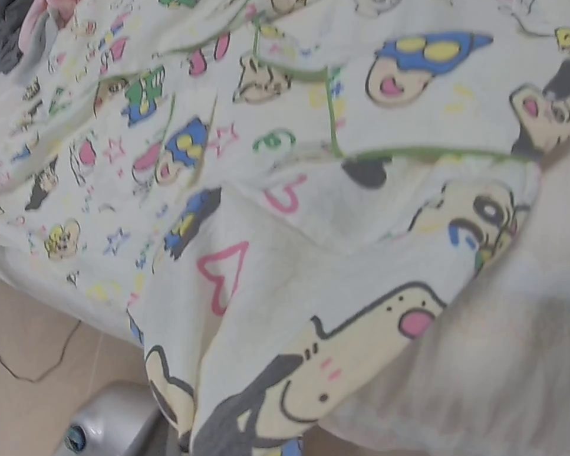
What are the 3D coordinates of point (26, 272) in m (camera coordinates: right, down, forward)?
(-0.271, 0.048, 0.245)

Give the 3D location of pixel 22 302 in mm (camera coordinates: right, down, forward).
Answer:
(-1004, 297, 875)

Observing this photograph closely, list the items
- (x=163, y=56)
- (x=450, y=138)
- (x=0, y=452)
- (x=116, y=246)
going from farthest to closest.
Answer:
1. (x=0, y=452)
2. (x=163, y=56)
3. (x=116, y=246)
4. (x=450, y=138)

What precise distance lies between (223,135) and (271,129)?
0.031 meters

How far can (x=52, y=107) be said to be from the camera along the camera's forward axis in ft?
0.903

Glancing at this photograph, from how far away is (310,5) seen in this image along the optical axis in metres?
0.190

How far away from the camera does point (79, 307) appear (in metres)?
0.215

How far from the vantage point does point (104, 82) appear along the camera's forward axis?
0.817 feet

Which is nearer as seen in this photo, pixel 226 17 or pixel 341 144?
pixel 341 144

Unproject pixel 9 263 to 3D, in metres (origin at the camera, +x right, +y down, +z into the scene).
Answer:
(-0.322, 0.041, 0.262)

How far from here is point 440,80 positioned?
0.136 metres

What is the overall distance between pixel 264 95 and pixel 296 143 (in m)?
0.041

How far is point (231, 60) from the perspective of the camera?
199 mm

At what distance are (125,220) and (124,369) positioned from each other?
682 millimetres

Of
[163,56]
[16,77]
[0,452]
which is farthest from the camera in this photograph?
[0,452]

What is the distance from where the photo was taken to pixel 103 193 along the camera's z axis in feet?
0.695

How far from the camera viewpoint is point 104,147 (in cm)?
22.2

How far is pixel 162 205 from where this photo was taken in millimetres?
186

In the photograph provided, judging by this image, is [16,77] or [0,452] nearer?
[16,77]

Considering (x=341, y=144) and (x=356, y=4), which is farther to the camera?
(x=356, y=4)

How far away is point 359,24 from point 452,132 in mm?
91

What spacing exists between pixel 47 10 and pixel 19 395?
121.6 centimetres

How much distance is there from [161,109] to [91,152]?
0.082 meters
